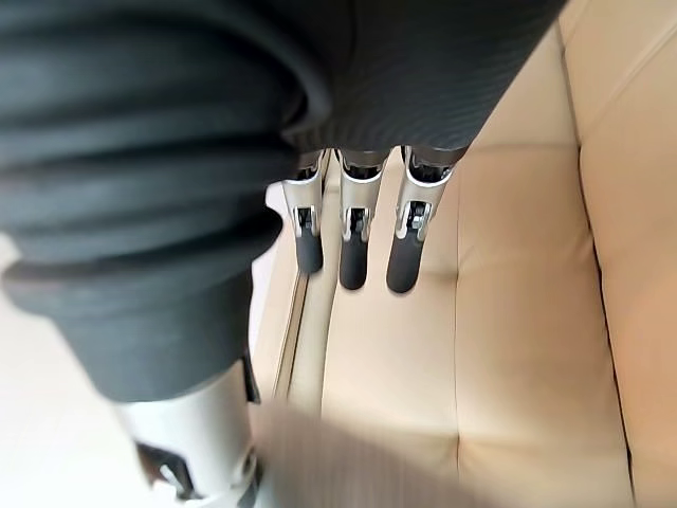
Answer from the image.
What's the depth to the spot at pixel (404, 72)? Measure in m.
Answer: Approx. 0.061 meters
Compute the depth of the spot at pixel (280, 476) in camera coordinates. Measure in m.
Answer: Approx. 0.133 meters
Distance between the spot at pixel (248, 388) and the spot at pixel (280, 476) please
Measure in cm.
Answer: Approx. 7.0 centimeters
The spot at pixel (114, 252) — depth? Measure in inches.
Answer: Approx. 2.0 inches
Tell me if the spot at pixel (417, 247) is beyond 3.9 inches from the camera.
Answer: Yes
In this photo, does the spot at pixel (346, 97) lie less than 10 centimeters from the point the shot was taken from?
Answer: Yes
